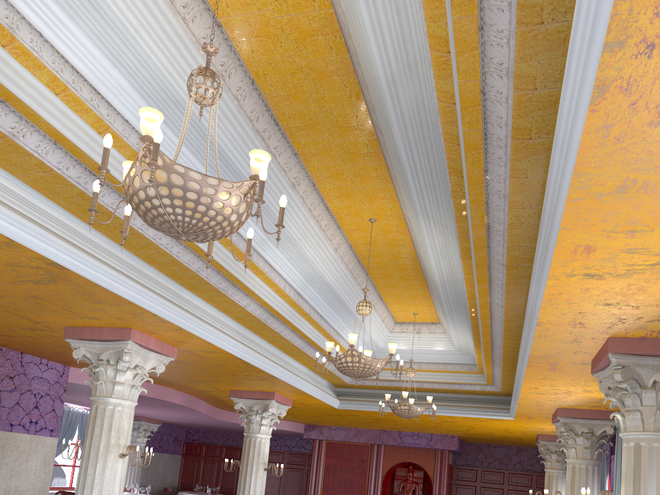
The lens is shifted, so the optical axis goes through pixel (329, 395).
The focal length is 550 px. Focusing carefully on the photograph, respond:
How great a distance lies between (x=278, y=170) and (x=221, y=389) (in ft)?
22.2

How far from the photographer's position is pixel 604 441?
977 centimetres

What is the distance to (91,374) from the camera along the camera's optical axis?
7.36m

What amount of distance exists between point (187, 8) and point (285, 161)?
1.91 meters

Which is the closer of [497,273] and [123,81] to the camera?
[123,81]

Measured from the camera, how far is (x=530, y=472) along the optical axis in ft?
60.0

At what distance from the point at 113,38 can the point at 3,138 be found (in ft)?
3.48

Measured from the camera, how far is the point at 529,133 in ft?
10.9

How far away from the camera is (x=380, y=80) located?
392 centimetres

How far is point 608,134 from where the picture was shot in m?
2.41

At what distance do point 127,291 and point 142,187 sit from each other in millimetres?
3047

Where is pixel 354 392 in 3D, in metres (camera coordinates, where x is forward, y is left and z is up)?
(13.54, -0.59, 0.09)

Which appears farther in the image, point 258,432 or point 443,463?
point 443,463

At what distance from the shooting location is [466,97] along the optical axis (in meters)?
3.20

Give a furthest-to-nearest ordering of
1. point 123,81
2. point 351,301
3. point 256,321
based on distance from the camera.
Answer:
point 351,301 → point 256,321 → point 123,81

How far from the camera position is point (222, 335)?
24.5ft

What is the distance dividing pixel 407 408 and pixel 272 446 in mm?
11533

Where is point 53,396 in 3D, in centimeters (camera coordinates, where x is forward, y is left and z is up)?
(1038, 521, 0)

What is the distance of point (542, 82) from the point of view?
114 inches

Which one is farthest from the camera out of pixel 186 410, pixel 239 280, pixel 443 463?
pixel 443 463

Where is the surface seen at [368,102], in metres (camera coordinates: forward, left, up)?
(4.72, -0.33, 2.51)

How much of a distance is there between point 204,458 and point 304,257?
620 inches

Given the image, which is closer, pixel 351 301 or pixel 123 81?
pixel 123 81
